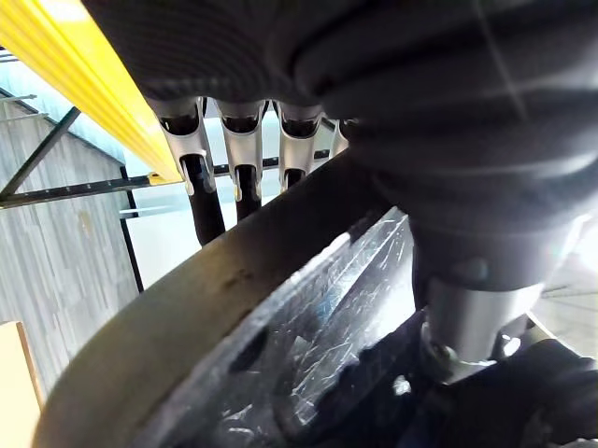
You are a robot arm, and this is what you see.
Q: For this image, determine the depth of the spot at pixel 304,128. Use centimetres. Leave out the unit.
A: 12.7
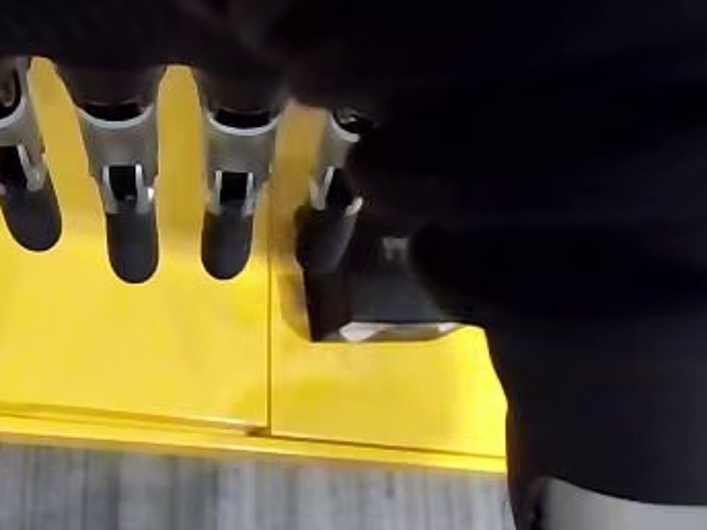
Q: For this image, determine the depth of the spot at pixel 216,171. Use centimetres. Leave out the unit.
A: 14.6
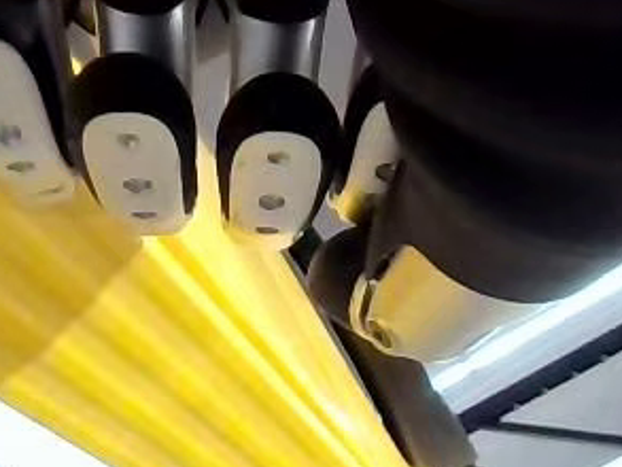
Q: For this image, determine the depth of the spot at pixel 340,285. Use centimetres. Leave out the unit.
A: 12.0
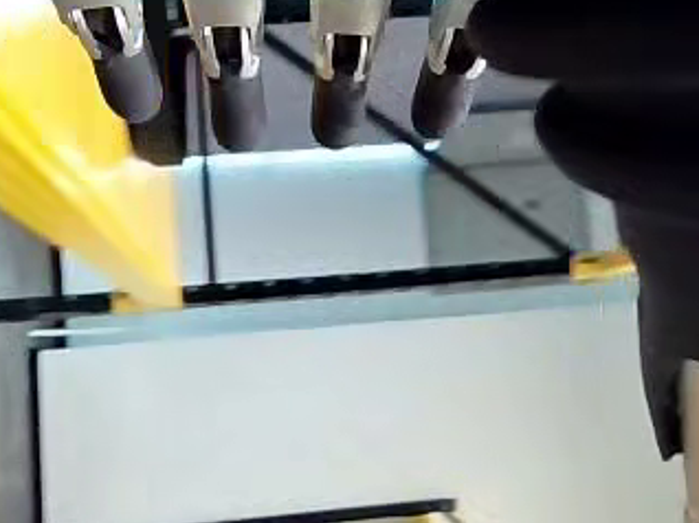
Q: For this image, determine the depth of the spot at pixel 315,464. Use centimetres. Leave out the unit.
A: 220.7
